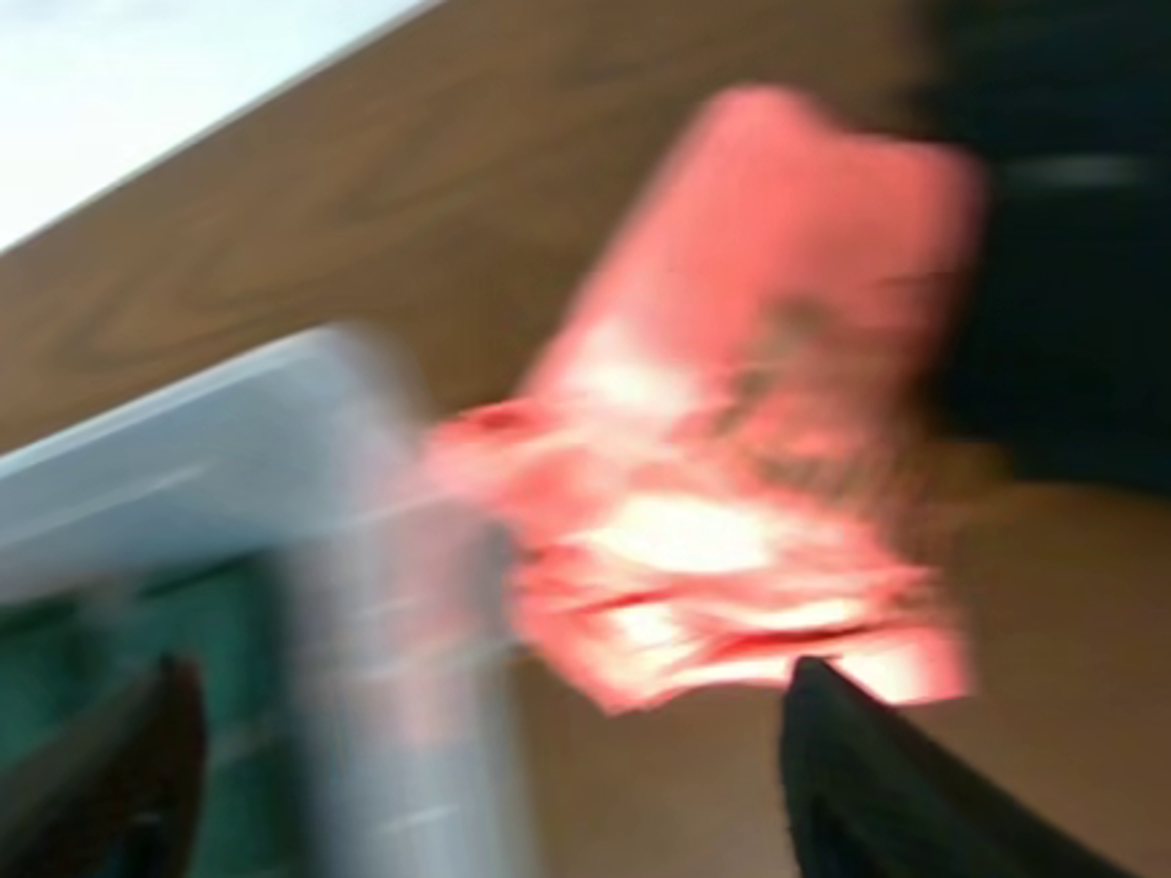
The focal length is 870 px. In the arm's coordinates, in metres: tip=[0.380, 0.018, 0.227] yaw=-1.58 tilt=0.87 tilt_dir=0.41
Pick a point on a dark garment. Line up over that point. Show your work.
Dark garment: pixel (1142, 252)
Where the gripper would land: (790, 720)
Offset right in the image ≈ 0.131 m
Offset up in the image ≈ 0.150 m
Image right, in the arm's axes = (cos(yaw), sin(yaw)) = (cos(-1.58), sin(-1.58)) = (-0.009, -1.000)
Image up, in the arm's axes = (-sin(yaw), cos(yaw)) = (1.000, -0.009)
Move = offset right × image right + offset up × image up = 0.131 × (-0.009, -1.000) + 0.150 × (1.000, -0.009) = (0.149, -0.132) m
New position = tip + move = (0.380, 0.018) + (0.149, -0.132) = (0.529, -0.114) m
Distance to move = √(0.149² + (-0.132)²) = 0.199 m
Lined up already (within 0.02 m)? 0.199 ≥ 0.02, so no
